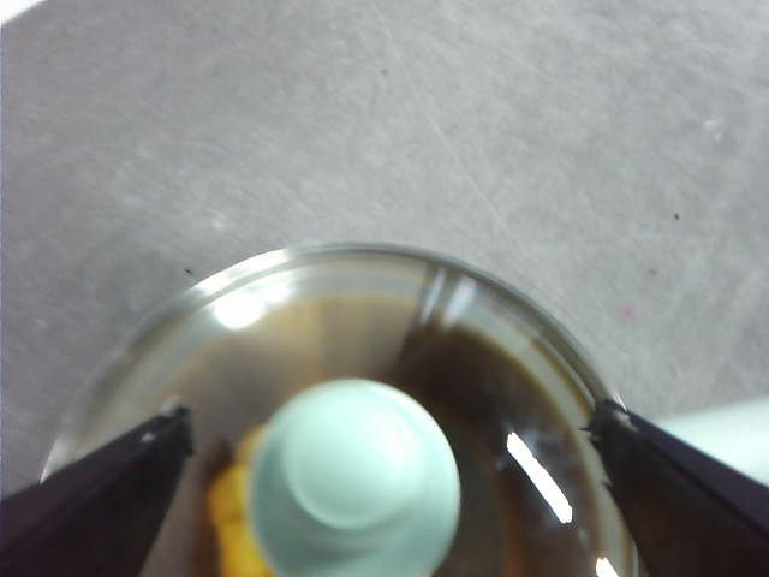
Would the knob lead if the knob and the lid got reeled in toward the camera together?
Yes
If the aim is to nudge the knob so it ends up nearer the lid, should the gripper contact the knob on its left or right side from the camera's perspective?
Left
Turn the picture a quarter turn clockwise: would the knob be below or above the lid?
Above
